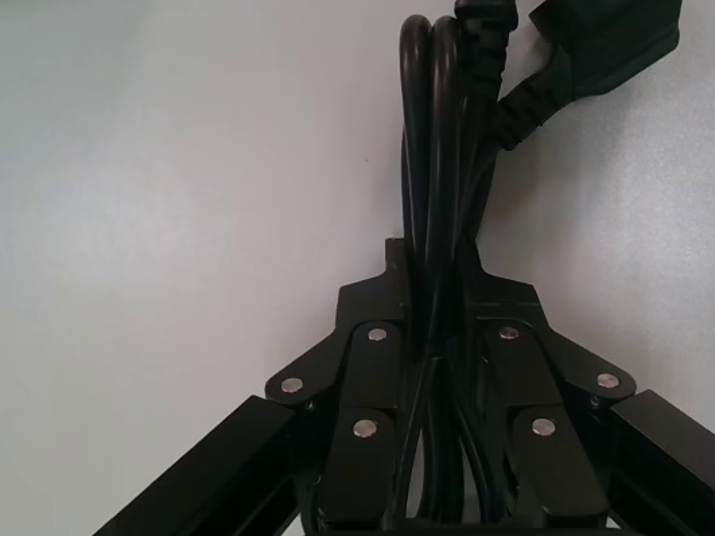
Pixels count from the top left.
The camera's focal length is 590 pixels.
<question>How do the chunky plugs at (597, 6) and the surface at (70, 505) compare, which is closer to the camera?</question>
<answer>chunky plugs at (597, 6)</answer>
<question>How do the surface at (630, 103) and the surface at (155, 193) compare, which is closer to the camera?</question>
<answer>surface at (630, 103)</answer>
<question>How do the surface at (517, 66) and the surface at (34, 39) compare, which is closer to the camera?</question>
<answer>surface at (517, 66)</answer>
